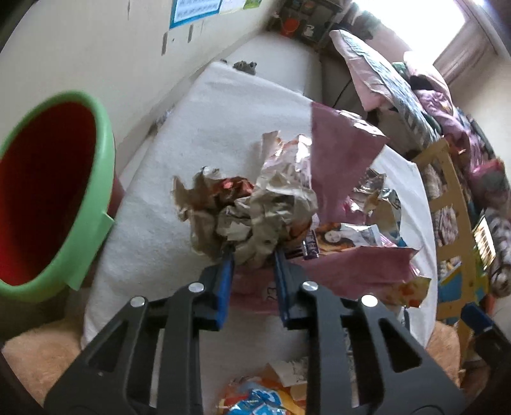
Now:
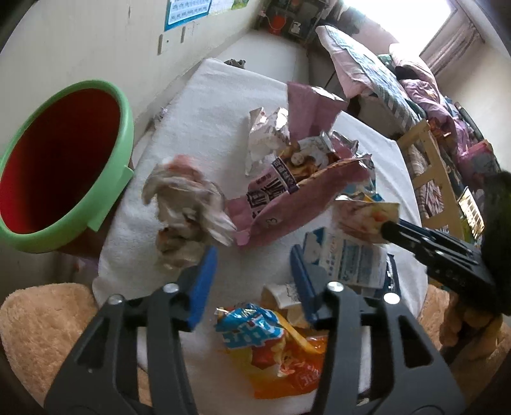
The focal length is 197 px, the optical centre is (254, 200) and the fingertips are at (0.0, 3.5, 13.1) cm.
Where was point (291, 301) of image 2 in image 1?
[297, 381]
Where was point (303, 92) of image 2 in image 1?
[335, 123]
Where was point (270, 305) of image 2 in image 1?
[274, 383]
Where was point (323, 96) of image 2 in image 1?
[361, 131]
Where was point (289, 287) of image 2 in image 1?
[296, 363]
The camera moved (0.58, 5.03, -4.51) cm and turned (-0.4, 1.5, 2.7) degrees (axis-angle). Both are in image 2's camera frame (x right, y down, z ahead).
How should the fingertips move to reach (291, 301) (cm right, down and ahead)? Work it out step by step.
Same point in image 1: (297, 381)
Lens distortion: too large to triangulate
Depth by eye: about 14.8 cm
Right of the camera: about 3.1 cm
Down from the camera: about 8.5 cm
From the fingertips = (right, down, depth) - fingertips = (3.1, 8.5, 14.8) - (0.0, 3.5, 13.1) = (3.1, 5.0, 1.7) cm
Between the fingers? no
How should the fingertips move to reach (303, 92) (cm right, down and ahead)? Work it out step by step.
Same point in image 1: (335, 123)
Lens distortion: too large to triangulate
Depth by eye: about 19.9 cm
Right of the camera: about 5.7 cm
Down from the camera: about -12.6 cm
From the fingertips = (right, down, depth) - fingertips = (5.7, -12.6, 19.9) - (0.0, 3.5, 13.1) = (5.7, -16.1, 6.8) cm
Between the fingers? no
